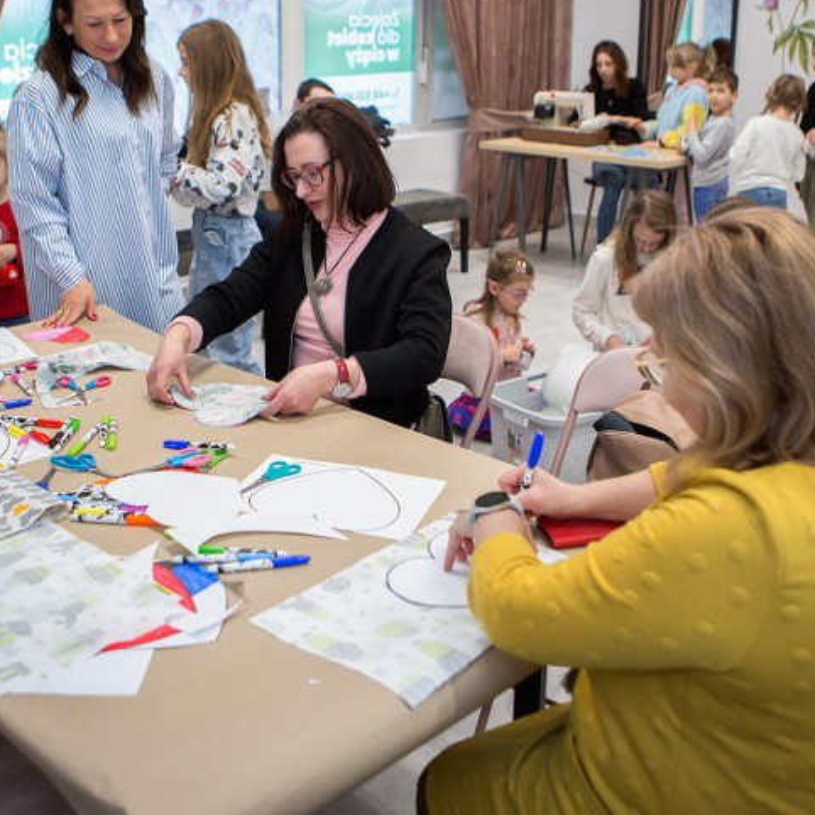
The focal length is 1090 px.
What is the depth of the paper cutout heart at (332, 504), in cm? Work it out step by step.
Edges: (253, 487), (398, 515)
True size ≈ 21.1 cm
Size in pixels = √((398 - 253)² + (515 - 487)²) = 148 px
Depth = focal length × true size / size in pixels = 1090 × 21.1 / 148 = 155.4 cm
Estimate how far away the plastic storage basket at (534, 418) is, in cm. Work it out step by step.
Edges: (489, 408), (594, 439)
True size ≈ 26.9 cm
Size in pixels = √((594 - 489)² + (439 - 408)²) = 109 px
Depth = focal length × true size / size in pixels = 1090 × 26.9 / 109 = 269.0 cm
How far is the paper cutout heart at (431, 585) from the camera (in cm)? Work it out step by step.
Edges: (385, 582), (467, 582)
True size ≈ 9.9 cm
Size in pixels = 467 - 385 = 82 px
Depth = focal length × true size / size in pixels = 1090 × 9.9 / 82 = 131.6 cm
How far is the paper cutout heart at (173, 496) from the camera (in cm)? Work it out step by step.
Edges: (108, 495), (241, 495)
True size ≈ 19.3 cm
Size in pixels = 241 - 108 = 133 px
Depth = focal length × true size / size in pixels = 1090 × 19.3 / 133 = 158.2 cm
